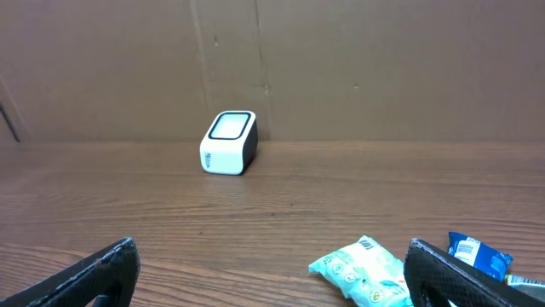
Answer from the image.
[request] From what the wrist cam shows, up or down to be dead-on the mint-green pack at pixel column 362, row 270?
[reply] down
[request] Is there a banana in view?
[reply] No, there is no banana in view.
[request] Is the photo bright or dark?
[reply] The photo is fairly bright, with even lighting.
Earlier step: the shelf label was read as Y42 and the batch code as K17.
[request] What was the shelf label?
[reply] The shelf label was Y42.
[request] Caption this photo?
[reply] A robot gripper faces a wooden surface holding a white-and-black device and some small packs.
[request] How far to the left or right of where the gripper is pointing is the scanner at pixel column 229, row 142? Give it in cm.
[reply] left 7.8
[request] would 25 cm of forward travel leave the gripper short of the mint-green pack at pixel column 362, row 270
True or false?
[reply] False.
